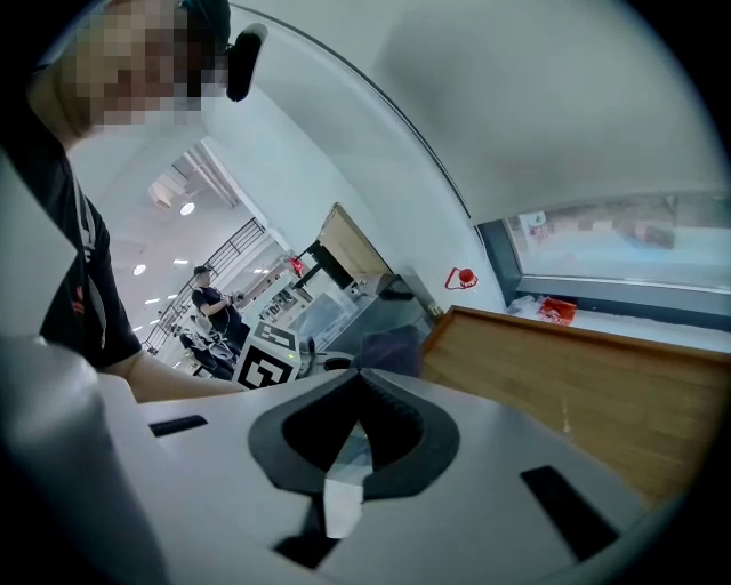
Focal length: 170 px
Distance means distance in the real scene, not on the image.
**Question:** Give an estimate of the distance between pixel (380, 184) and pixel (419, 365). Reply in plain English.
**Answer:** distance from pixel (380, 184) to pixel (419, 365) is roughly 0.340 m

**Question:** Quick one: depth of pixel (487, 355)? Reply in plain English.
**Answer:** The camera is separated from pixel (487, 355) by 0.231 m.

**Question:** Please report the distance between the lens and pixel (419, 365). Reply in plain English.
**Answer:** The camera depth at pixel (419, 365) is 0.235 m.

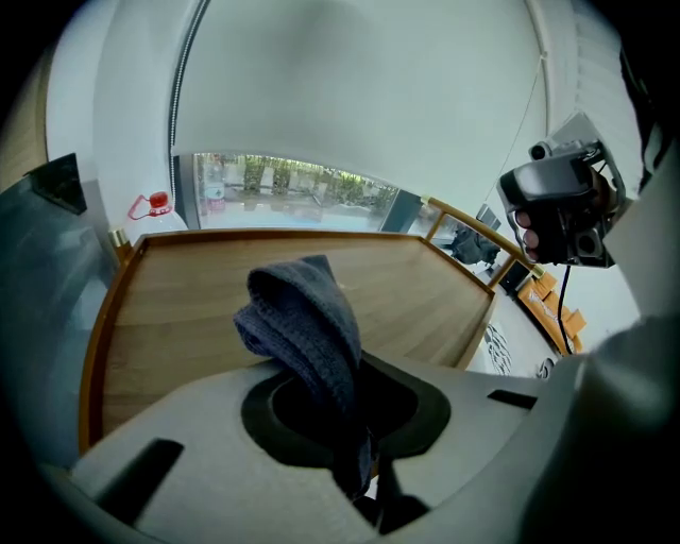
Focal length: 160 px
**Question:** Give an estimate of the distance between pixel (477, 329) and pixel (355, 218). Reply in plain English.
**Answer:** distance from pixel (477, 329) to pixel (355, 218) is roughly 0.758 m

**Question:** Quick one: depth of pixel (430, 354)? Reply in plain English.
**Answer:** The camera is separated from pixel (430, 354) by 0.157 m.

**Question:** Please report the distance between the lens and pixel (218, 284). Reply in plain English.
**Answer:** The camera depth at pixel (218, 284) is 0.149 m.

